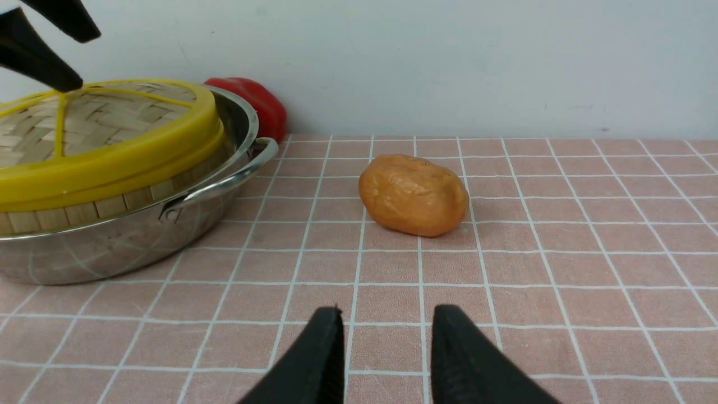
From the camera's viewpoint, the farther of the spot at pixel (52, 55) and the spot at pixel (528, 74) is the spot at pixel (528, 74).
The spot at pixel (290, 272) lies at roughly 39.3 cm from the camera.
The direct distance between the spot at pixel (290, 272) and the spot at pixel (52, 55) works out to 23.3 cm.
The distance between the lens and the spot at pixel (386, 211) is 41.4 cm.
In this image, the depth of the spot at pixel (153, 84) is roughly 47.3 cm.
The spot at pixel (35, 97) lies at roughly 42.3 cm from the camera.
The range from the camera to the spot at pixel (133, 95) is 43.2 cm.
